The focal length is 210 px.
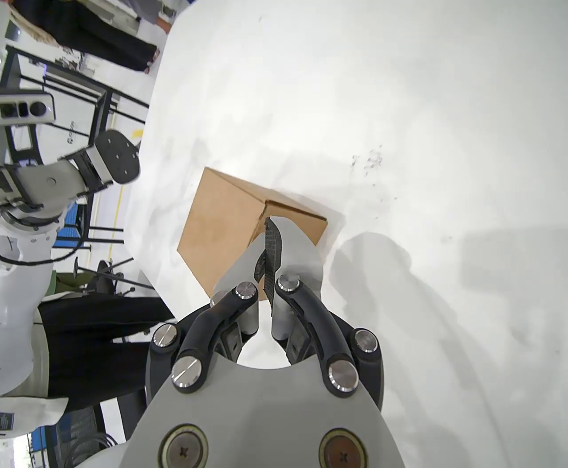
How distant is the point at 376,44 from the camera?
0.548 ft

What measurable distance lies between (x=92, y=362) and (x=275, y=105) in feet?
3.032

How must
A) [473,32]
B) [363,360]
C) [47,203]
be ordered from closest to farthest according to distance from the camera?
1. [363,360]
2. [473,32]
3. [47,203]

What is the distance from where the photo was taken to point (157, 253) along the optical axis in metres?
0.418

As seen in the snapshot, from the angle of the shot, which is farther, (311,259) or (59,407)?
(59,407)

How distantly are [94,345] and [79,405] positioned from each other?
0.178 m

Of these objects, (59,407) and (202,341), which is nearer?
(202,341)

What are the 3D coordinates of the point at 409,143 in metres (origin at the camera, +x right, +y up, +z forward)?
(0.100, 0.061, 0.147)

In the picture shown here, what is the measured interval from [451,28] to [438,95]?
0.053 m

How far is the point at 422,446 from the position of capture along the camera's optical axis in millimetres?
121

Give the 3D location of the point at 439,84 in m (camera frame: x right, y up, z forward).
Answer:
(0.118, 0.100, 0.135)

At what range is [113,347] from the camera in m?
0.745

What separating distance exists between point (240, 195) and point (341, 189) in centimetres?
8.5

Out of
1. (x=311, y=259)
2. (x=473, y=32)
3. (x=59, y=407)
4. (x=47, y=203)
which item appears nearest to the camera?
(x=311, y=259)

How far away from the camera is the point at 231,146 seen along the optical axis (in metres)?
0.289

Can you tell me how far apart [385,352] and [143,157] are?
0.615 m

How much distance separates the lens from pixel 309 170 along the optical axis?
0.202 m

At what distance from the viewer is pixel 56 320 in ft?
2.174

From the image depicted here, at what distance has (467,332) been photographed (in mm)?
116

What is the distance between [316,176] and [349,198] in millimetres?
40

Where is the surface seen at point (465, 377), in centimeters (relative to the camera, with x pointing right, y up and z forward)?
(11.6, -8.9, 11.3)

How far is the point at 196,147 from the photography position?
1.158 feet
